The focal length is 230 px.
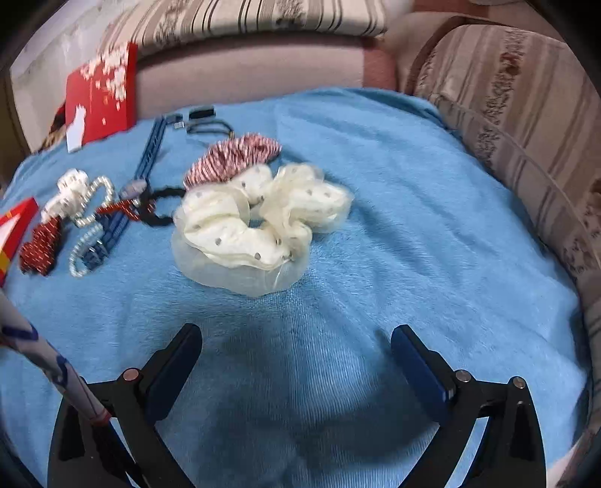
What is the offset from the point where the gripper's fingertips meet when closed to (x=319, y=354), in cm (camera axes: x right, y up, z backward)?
(1.1, -1.5, 1.3)

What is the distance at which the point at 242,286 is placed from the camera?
5.20 inches

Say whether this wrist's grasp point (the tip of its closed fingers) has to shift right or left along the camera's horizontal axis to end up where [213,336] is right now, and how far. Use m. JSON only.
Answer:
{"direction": "left", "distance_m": 0.050}

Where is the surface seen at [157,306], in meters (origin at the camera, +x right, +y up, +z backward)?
(-0.093, -0.031, -0.132)

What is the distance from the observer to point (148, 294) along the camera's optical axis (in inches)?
5.39

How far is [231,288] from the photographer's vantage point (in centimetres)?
13.1

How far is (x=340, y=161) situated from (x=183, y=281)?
189 mm

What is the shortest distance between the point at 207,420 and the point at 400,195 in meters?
0.23

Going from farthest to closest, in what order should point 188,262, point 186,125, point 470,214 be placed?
point 186,125
point 470,214
point 188,262

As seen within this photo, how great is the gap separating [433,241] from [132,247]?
255mm

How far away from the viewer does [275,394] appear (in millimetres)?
103

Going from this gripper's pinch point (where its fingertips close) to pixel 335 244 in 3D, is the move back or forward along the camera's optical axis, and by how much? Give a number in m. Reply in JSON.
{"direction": "forward", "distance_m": 0.034}

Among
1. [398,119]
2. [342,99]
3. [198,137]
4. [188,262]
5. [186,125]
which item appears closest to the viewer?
[188,262]

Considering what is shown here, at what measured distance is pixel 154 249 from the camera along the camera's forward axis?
0.16m

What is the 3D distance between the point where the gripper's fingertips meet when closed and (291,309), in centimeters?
0.9

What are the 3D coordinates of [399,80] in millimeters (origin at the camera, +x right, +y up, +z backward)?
(261, 457, -415)

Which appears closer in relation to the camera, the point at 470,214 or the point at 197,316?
the point at 197,316

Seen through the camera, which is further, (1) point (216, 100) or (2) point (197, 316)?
(1) point (216, 100)

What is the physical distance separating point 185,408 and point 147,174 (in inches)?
10.18

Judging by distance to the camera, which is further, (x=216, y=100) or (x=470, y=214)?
(x=216, y=100)

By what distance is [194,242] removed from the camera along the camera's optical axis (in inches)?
5.18

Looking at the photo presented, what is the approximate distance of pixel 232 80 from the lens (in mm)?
398

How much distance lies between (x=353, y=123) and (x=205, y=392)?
14.10 inches

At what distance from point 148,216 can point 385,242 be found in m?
0.21

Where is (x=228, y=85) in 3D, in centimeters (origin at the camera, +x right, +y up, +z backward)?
(-15.9, 40.3, -40.5)

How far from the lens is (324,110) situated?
13.25 inches

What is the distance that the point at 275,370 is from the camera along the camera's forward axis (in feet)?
0.36
